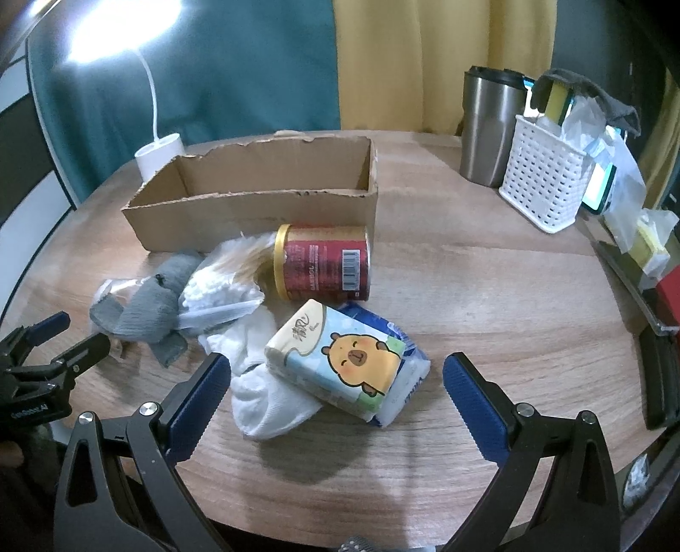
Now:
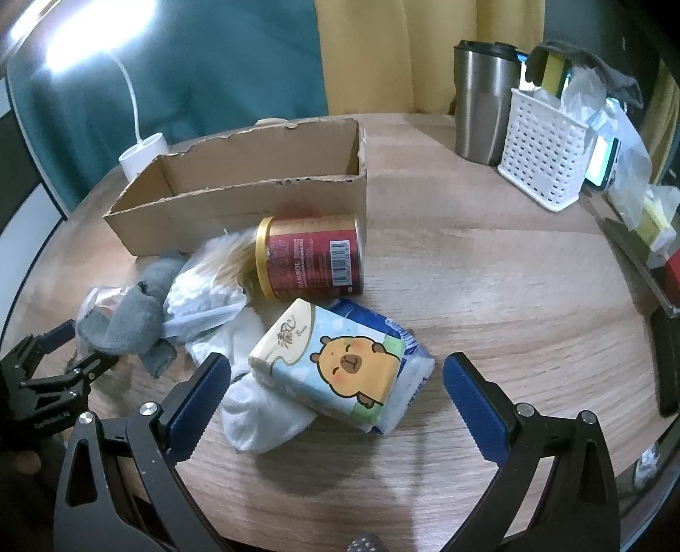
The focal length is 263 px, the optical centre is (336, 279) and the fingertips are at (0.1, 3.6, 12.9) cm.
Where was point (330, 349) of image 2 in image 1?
[339, 344]
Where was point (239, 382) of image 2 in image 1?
[251, 372]
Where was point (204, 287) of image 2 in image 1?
[223, 283]
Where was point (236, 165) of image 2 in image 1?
[252, 172]
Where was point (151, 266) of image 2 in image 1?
[167, 261]
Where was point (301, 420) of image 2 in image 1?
[308, 409]
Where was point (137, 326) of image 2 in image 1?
[152, 316]
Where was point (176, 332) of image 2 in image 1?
[191, 324]
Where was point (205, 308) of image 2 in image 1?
[221, 303]
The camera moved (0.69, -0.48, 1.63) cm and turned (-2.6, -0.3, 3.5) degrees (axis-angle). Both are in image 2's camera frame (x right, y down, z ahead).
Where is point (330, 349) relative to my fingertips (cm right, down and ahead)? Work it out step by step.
Match in image 1: (339, 344)
Lens distortion: small
With the camera's turn undone = (339, 344) rotated by (2.6, 0.3, -3.5) degrees = (344, 331)
Shift in y = 331 - 349 = -18 px
Pixels from centre = 331 - 279 = 52 px
Depth = (focal length · move down - pixels from centre · move ahead) / shift = (263 · (-0.48) - 52 · 1.63) / (-18) = (-126.24 - 84.76) / (-18) = -211 / (-18) = 11.7 cm
Right of the camera = (x - centre x) · depth / focal length = (330 - 336) · 11.7 / 263 = -0.3 cm
Down from the camera = (y - centre y) · depth / focal length = (349 - 279) · 11.7 / 263 = 3.1 cm
From the fingertips = (right, down, depth) - fingertips = (-0.3, 3.1, 11.7) - (0.1, 3.6, 12.9) = (-0.4, -0.5, -1.2) cm
If I closed now, would that point be between the fingertips? yes
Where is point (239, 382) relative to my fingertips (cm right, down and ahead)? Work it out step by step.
Match in image 1: (251, 372)
Lens distortion: too large to triangulate
Depth by eye ≈ 12.4 cm
Right of the camera ≈ -5.1 cm
Down from the camera ≈ 5.4 cm
From the fingertips = (right, down, depth) - fingertips = (-5.1, 5.4, 12.4) - (0.1, 3.6, 12.9) = (-5.2, 1.8, -0.5) cm
If I closed now, would that point be between the fingertips? no
